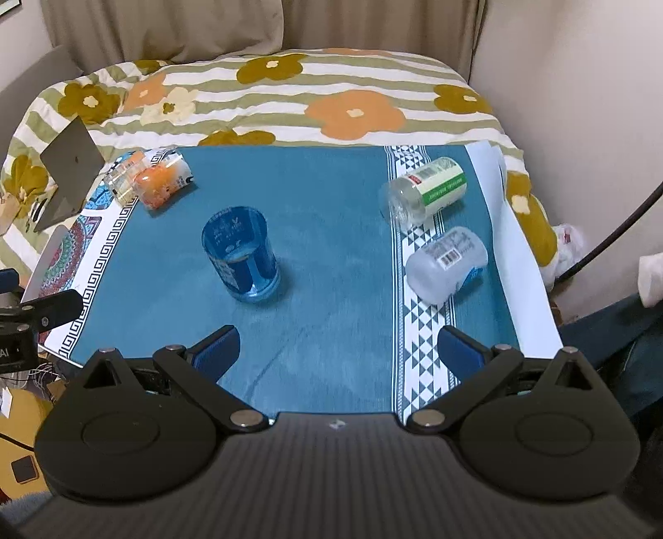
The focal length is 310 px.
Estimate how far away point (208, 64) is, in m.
1.052
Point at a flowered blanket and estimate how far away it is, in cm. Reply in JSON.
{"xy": [330, 96], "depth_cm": 89.4}
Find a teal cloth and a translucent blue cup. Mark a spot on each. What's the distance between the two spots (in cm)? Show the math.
Teal cloth: at (318, 345), depth ≈ 30.5 cm
Translucent blue cup: at (235, 242), depth ≈ 32.1 cm
Gap in the image plane ≈ 13.9 cm
Depth gap = 32.1 − 30.5 = 1.6 cm
Straight-line distance = √(gap in the image plane² + depth gap²) = √(13.9² + 1.6²) = 14.0 cm
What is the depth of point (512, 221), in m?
0.320
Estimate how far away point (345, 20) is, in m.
1.122
